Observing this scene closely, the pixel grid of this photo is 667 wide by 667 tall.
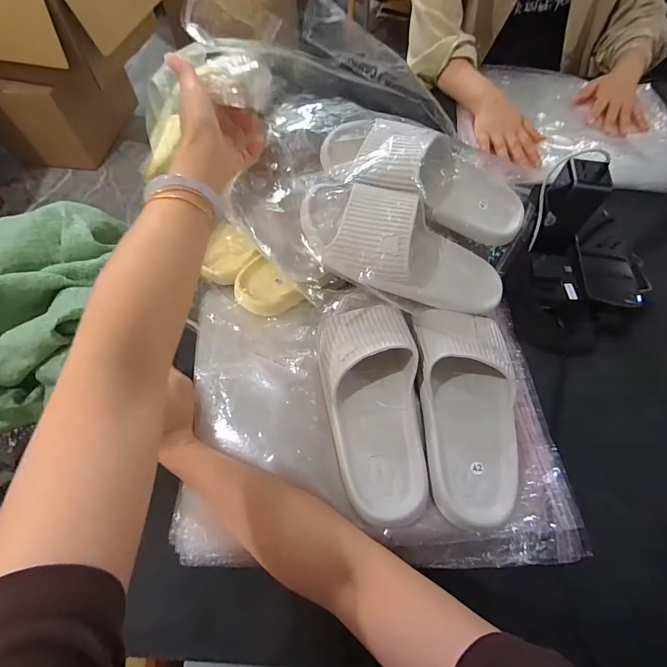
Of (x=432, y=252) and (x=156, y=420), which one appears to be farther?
(x=432, y=252)

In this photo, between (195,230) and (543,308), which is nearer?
(195,230)

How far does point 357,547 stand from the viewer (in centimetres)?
32.5

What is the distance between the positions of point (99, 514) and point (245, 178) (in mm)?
393

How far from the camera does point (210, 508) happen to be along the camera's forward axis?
367mm

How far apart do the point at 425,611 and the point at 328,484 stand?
15.3cm

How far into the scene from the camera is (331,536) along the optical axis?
1.080 feet

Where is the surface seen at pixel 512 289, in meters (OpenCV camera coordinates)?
(0.237, -0.058, 0.493)

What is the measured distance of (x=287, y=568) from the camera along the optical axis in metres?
0.331

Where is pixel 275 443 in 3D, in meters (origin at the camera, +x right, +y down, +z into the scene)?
(-0.067, 0.126, 0.428)

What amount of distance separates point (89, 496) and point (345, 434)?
0.822ft

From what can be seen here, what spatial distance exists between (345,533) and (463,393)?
0.201 m

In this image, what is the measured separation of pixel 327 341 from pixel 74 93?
5.878 ft

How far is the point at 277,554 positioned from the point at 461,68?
0.851 meters

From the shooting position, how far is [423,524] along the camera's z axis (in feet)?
1.241

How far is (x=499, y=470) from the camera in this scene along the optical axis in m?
0.387

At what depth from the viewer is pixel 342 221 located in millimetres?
415

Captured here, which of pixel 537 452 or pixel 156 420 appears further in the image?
pixel 537 452

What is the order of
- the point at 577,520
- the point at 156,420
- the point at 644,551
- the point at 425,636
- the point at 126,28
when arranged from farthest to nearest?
the point at 126,28, the point at 644,551, the point at 577,520, the point at 425,636, the point at 156,420

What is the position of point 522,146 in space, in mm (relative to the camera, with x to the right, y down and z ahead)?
(331, -327, 653)

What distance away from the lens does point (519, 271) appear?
49.3 centimetres

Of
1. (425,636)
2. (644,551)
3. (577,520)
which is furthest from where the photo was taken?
(644,551)

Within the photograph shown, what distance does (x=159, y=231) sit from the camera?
265mm
